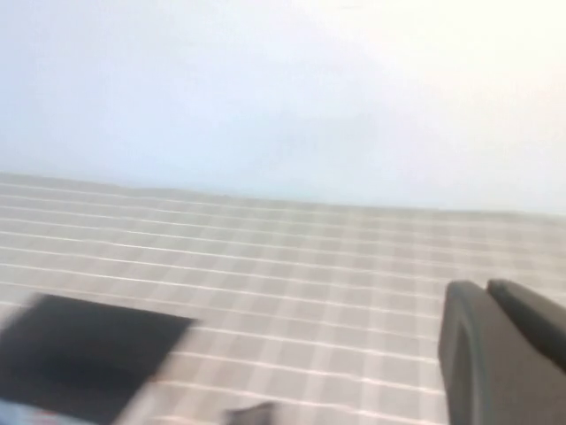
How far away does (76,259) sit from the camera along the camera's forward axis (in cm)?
66.7

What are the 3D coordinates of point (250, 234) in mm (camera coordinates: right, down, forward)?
(-35, 22, 746)

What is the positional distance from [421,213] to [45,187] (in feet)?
2.03

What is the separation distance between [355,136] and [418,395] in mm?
425

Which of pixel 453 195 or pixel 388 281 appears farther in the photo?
pixel 453 195

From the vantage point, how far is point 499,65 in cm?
70.4

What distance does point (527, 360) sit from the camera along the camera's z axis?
0.211ft

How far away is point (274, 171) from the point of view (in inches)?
32.77

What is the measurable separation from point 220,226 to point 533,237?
44.6 cm

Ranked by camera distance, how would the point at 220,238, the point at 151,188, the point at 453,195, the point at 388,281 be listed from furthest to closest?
the point at 151,188
the point at 453,195
the point at 220,238
the point at 388,281

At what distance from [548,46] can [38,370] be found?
68.3 centimetres

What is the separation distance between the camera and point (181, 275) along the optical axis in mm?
634

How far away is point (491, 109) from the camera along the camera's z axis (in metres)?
0.73

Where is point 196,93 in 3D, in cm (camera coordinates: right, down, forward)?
(-11.7, -18.6, 79.4)

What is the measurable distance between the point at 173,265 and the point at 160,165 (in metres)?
0.26

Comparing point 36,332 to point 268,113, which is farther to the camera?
point 268,113

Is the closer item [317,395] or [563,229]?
[317,395]

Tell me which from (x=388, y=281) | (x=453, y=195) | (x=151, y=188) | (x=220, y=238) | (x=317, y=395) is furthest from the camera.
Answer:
(x=151, y=188)

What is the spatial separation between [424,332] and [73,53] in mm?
635

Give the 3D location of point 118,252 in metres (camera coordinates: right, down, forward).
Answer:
(-0.201, 0.044, 0.685)

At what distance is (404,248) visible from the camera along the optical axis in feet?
2.35

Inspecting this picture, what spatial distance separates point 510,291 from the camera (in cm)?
10.5

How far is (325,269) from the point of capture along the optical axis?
65.9cm
